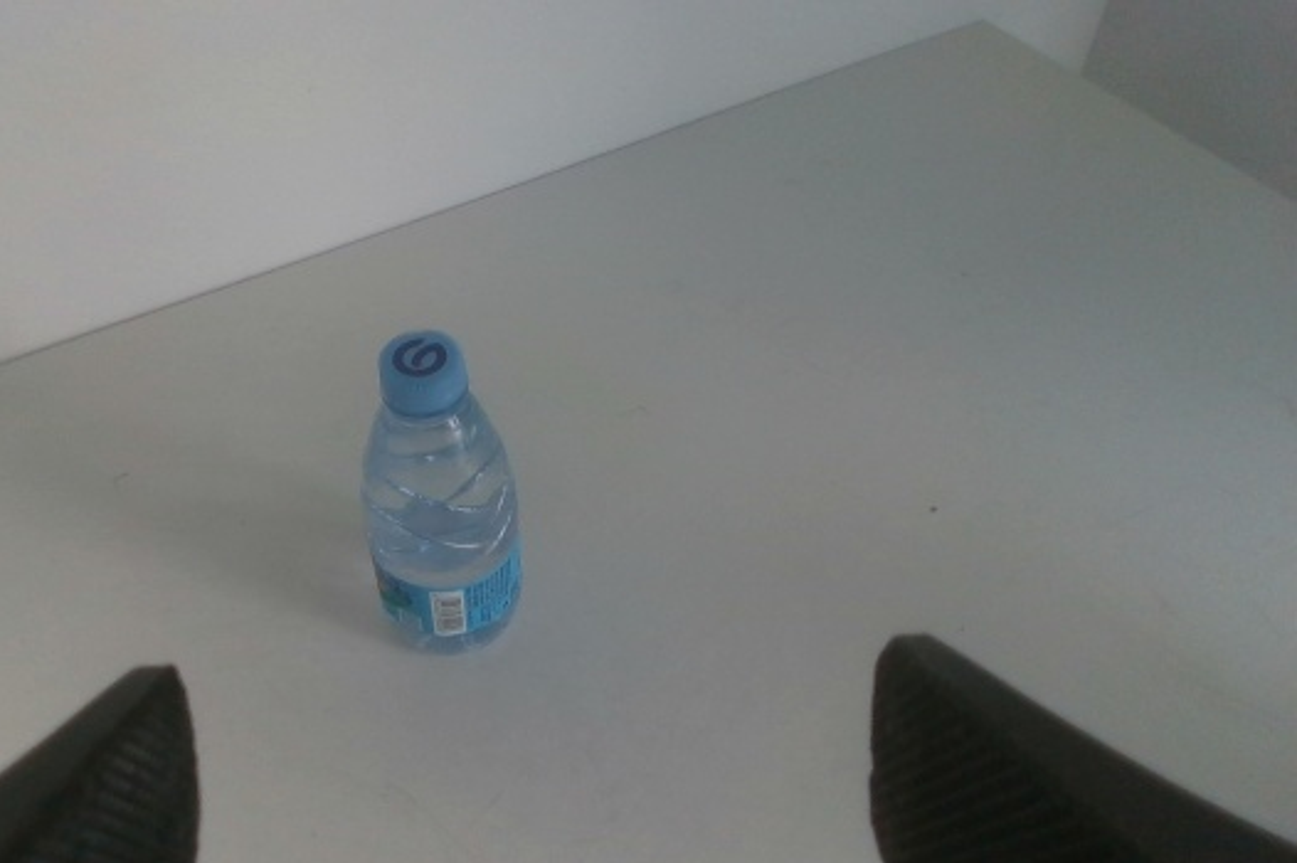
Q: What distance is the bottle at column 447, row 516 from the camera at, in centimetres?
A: 43.1 cm
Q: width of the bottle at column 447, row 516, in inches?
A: 2.4 in
